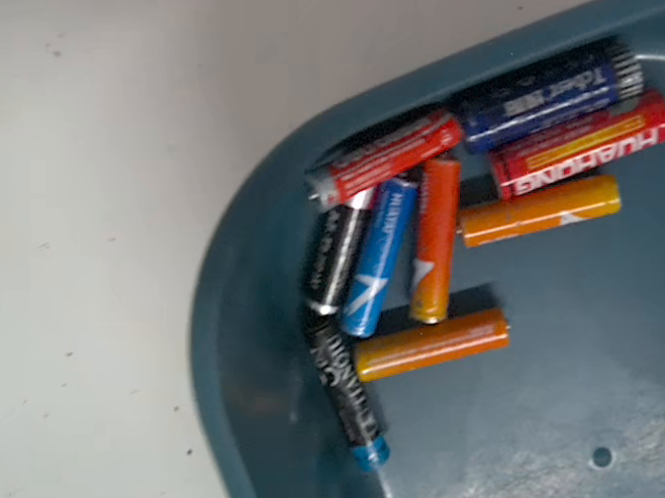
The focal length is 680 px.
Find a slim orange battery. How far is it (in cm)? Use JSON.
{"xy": [442, 170], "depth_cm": 18.0}
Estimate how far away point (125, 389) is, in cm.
20.1
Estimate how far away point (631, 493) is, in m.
0.207
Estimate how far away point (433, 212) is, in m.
0.182
